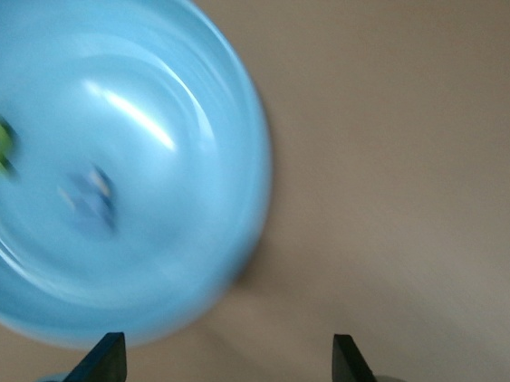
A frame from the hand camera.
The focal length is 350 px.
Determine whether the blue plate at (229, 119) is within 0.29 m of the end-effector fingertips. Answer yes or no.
Yes.

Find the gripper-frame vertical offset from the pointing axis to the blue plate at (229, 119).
Up: 0.115 m.

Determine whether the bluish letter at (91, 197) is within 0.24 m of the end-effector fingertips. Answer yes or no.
Yes.

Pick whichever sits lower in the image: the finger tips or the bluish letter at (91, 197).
The finger tips.

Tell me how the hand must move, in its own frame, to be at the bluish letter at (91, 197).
Left: 0.081 m, then up: 0.072 m, then forward: 0.043 m.

